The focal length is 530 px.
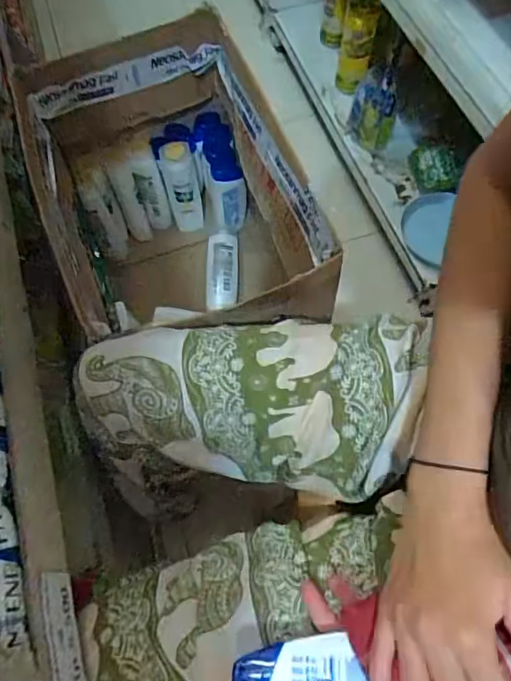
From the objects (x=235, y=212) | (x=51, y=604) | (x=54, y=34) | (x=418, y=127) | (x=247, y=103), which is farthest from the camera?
(x=54, y=34)

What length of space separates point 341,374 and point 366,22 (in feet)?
3.331

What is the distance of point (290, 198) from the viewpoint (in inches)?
25.72

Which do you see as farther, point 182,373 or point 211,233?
point 211,233

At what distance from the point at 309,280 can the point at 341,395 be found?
173 mm

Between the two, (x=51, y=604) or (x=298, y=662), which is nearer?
(x=298, y=662)

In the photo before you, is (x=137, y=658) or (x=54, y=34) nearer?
(x=137, y=658)

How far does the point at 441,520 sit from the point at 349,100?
3.861 ft

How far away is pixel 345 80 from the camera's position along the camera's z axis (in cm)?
124.4

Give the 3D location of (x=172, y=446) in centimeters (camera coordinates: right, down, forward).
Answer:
(-7.9, 10.1, 50.5)

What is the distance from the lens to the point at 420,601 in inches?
12.79

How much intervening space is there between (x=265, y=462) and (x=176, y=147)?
1.788 feet

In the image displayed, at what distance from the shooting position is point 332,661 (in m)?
0.363

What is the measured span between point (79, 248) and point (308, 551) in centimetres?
49.9

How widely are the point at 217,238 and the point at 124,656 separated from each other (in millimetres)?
671

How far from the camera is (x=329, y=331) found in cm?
49.1

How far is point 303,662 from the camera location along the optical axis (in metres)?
0.365

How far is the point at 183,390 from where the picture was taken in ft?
1.520

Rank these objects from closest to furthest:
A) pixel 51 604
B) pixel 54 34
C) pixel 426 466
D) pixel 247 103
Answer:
pixel 426 466 → pixel 51 604 → pixel 247 103 → pixel 54 34

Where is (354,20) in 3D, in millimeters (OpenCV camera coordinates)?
(219, -705, 1145)

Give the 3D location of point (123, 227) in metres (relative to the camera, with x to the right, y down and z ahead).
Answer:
(-0.235, -0.201, 0.926)

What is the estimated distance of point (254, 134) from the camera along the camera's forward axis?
70.2cm

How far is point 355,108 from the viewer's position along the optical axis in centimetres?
114.4
